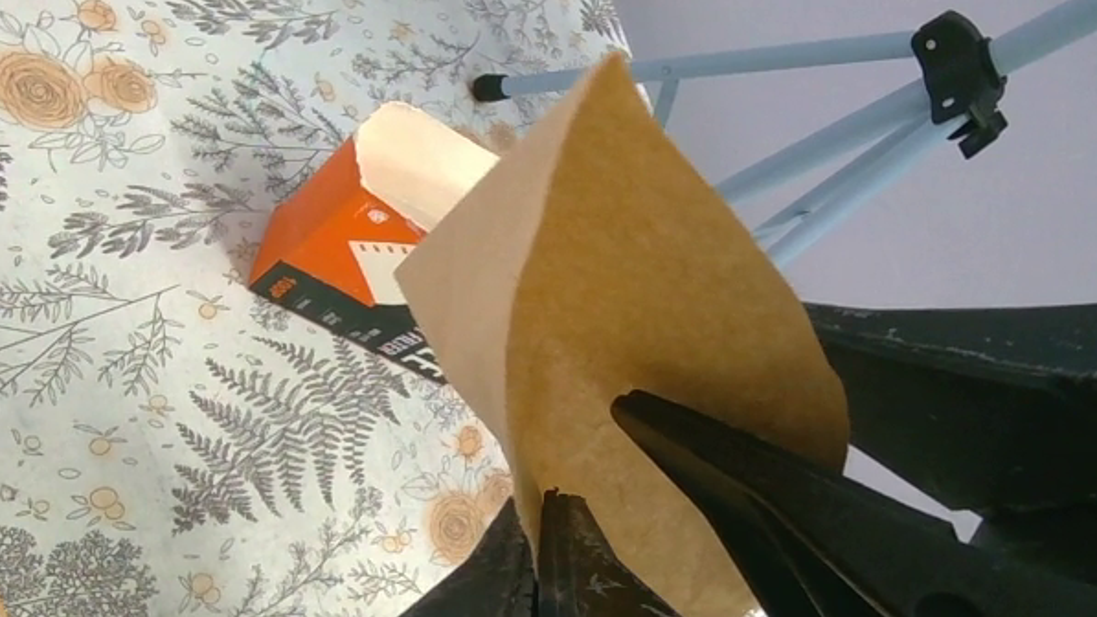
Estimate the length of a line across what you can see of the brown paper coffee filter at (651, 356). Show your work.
Real span ≈ 5.2 cm
Edge pixels: (509, 461), (773, 268)
Span in the image = √((773 − 509)² + (461 − 268)²) = 327 px
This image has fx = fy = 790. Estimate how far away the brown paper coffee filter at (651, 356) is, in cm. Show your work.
Depth = focal length × real span ÷ span in the image = 790 × 5.2 ÷ 327 = 12.6 cm
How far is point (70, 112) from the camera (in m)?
0.385
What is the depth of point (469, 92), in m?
0.574
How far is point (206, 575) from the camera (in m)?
0.383
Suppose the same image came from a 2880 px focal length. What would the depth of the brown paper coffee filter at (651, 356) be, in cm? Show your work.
Depth = focal length × real span ÷ span in the image = 2880 × 5.2 ÷ 327 = 45.8 cm
